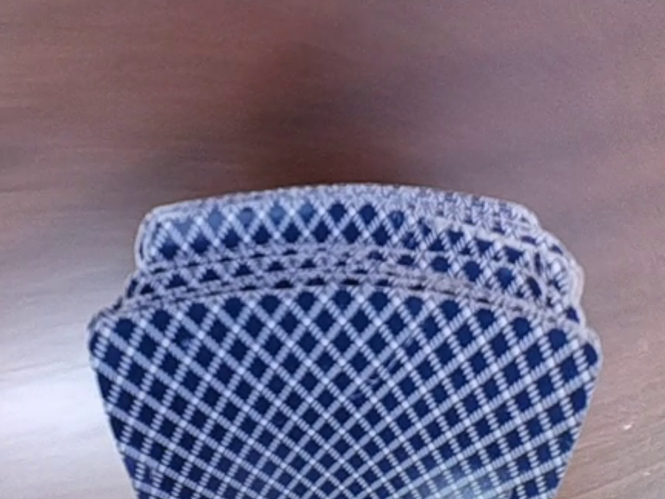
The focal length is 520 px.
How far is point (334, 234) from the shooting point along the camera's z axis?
0.207 feet

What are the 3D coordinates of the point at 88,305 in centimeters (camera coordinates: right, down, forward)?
(-5.3, 1.3, 10.6)

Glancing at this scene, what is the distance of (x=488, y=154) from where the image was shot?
104 millimetres

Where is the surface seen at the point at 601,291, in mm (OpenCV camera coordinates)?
(66, 11, 118)

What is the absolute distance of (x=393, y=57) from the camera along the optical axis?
0.096 metres

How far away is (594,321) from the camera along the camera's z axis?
121 mm

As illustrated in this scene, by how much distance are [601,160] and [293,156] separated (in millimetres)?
69

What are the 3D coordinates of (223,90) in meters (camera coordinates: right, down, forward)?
(-0.021, -0.030, 0.095)

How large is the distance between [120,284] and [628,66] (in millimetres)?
122

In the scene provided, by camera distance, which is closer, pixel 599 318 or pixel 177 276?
pixel 177 276

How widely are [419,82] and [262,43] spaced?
0.031m

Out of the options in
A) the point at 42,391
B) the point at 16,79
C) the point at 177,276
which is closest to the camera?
the point at 177,276

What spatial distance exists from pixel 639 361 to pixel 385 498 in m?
0.102

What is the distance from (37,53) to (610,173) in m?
0.127

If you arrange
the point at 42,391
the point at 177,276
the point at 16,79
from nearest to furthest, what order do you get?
the point at 177,276 < the point at 16,79 < the point at 42,391

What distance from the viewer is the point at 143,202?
10.0cm

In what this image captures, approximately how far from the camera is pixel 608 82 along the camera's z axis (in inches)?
3.99

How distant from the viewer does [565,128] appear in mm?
104

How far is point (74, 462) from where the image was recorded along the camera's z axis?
0.119m

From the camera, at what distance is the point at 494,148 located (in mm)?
104

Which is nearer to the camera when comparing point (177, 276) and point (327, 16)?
point (177, 276)

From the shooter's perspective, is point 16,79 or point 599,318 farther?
point 599,318
